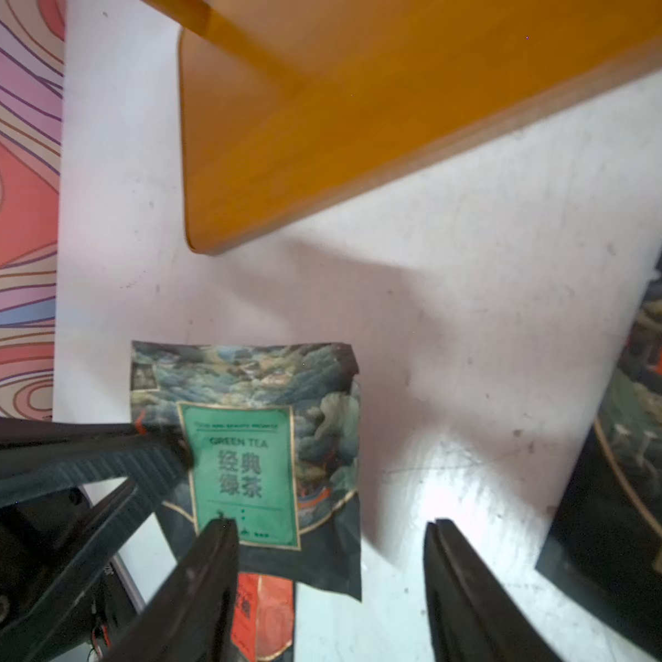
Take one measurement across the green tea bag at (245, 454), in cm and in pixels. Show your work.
Actual size ~ 7.7 cm
Opposite edges: (245, 346), (245, 571)
Apparent size = 571 - 346 = 225 px
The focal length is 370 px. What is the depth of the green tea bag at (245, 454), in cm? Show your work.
Depth = focal length * actual size / apparent size = 370 * 7.7 / 225 = 12.7 cm
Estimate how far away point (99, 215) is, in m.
0.371
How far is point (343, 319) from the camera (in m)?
0.155
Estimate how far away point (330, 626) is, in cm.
16.2
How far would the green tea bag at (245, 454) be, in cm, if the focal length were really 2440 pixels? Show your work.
Depth = focal length * actual size / apparent size = 2440 * 7.7 / 225 = 83.5 cm
